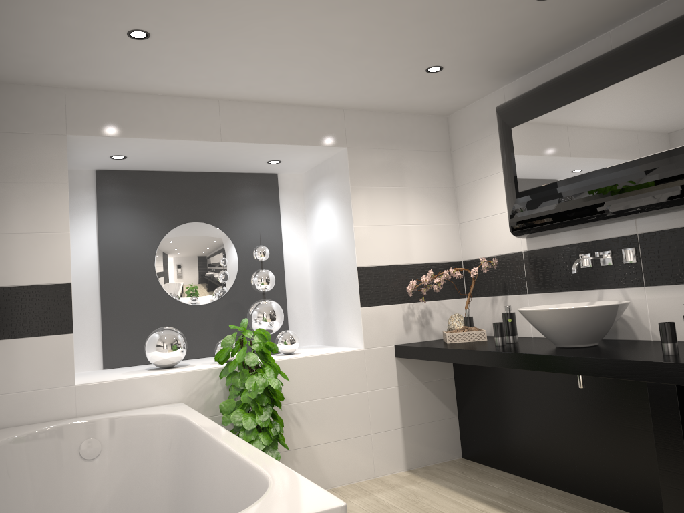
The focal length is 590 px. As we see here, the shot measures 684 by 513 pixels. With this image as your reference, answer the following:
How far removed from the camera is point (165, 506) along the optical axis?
2.97m

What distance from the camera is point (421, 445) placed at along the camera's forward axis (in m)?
4.10

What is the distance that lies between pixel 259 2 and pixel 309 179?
221cm

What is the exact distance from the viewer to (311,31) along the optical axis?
2.96 m

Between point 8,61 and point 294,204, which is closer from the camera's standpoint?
point 8,61

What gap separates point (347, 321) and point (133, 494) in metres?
1.77

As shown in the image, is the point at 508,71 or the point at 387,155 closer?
the point at 508,71

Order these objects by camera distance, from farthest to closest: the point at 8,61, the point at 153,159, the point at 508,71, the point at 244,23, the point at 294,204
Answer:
the point at 294,204 > the point at 153,159 > the point at 508,71 > the point at 8,61 > the point at 244,23

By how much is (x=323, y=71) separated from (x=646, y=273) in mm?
2092

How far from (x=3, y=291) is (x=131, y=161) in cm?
127

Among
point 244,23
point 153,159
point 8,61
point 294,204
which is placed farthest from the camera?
point 294,204

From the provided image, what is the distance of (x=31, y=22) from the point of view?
2.64 metres

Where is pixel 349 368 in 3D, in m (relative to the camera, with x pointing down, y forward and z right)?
(0.87, 3.94, 0.05)

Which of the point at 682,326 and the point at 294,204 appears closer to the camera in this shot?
the point at 682,326

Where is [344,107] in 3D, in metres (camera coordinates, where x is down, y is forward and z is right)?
(-0.91, 4.17, 0.02)

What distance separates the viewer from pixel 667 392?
2.29 meters

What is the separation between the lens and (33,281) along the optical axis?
10.5 ft

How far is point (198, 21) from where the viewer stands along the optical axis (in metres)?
2.76

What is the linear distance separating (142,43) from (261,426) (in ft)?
6.85

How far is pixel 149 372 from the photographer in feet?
11.8

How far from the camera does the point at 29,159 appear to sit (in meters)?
3.26

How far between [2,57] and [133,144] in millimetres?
876

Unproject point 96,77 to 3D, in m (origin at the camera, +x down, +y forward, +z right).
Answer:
(-0.89, 3.29, -1.37)
